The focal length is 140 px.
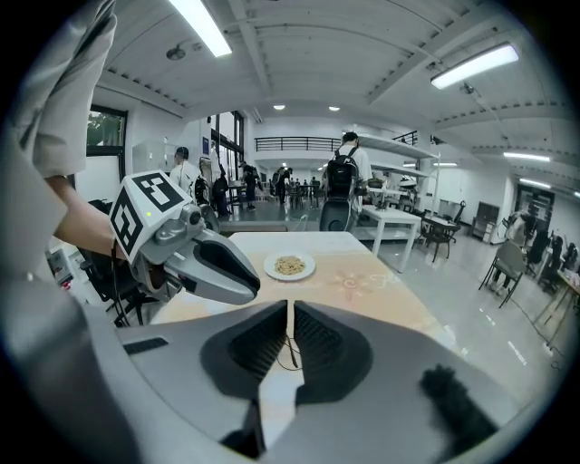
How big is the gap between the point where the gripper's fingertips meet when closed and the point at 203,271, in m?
0.091

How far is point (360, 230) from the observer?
2683 millimetres

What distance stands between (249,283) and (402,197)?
310.4cm

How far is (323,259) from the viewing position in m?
0.444

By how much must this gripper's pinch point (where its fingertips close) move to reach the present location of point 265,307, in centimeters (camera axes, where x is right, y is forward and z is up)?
(-1.3, -1.5, -0.2)

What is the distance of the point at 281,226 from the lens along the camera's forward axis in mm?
2928

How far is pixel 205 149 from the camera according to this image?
2.880m

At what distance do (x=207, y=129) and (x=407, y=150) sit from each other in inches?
187.12

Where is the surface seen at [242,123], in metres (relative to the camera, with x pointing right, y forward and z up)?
(-2.158, 4.723, 4.692)

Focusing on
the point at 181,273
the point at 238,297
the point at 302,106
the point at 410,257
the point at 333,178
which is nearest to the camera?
the point at 181,273

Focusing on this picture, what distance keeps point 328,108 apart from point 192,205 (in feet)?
21.563

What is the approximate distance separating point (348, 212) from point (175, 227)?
1379 millimetres

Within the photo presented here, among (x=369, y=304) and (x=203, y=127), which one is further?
(x=203, y=127)

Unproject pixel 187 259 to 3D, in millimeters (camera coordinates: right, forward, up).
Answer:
(-113, 123, -29)

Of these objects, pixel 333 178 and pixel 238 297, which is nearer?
pixel 238 297

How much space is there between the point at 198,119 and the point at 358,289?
13.325ft

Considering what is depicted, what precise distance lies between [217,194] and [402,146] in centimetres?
394.3

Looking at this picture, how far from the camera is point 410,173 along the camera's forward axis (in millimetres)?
2018

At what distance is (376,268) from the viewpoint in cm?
37.9

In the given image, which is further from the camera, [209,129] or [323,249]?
[209,129]

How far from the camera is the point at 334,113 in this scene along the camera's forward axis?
168.54 inches

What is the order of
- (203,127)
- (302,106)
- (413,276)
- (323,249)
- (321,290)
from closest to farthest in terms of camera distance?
1. (321,290)
2. (323,249)
3. (413,276)
4. (203,127)
5. (302,106)

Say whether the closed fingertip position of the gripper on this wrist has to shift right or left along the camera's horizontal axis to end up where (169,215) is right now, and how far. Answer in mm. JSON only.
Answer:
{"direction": "left", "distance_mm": 129}

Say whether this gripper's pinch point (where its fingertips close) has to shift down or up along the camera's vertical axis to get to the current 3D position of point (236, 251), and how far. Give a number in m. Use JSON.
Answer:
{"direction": "up", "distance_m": 0.026}

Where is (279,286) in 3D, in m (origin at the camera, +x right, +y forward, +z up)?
(-0.033, 0.324, -0.134)

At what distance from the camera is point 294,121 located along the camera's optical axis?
4583 millimetres

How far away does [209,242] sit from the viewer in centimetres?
16.7
